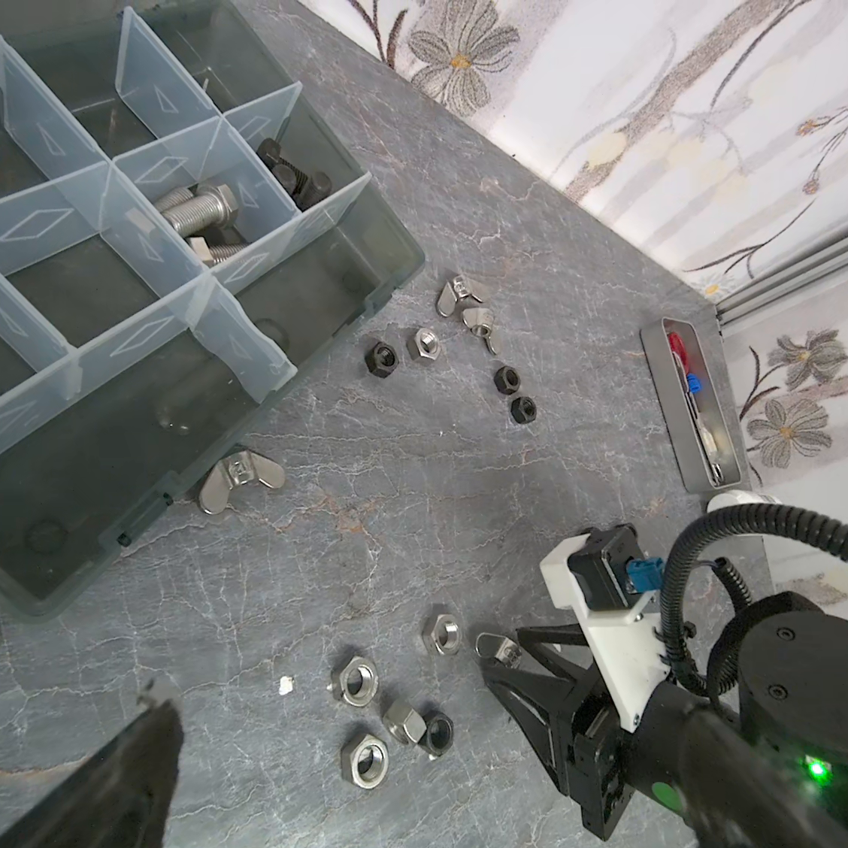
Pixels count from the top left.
Question: If a horizontal line sweeps down the photo from its top edge, which would it touch first, the silver screw near (210, 211) or the large nut near (355, 678)?
Answer: The silver screw

Question: In a left-right flipped copy of this image, is the gripper to the left or right of the large nut near (355, 678)?
Answer: Left

Question: To slide the silver screw near (210, 211) horizontally in the image until it touches the black nut near (380, 355), which way does the silver screw near (210, 211) move, right or left?
Answer: Right

Question: Suppose the silver screw near (210, 211) gets packed so it sits right over the silver nut near (364, 753). In the photo, does the silver screw near (210, 211) move left or right?
Answer: Right

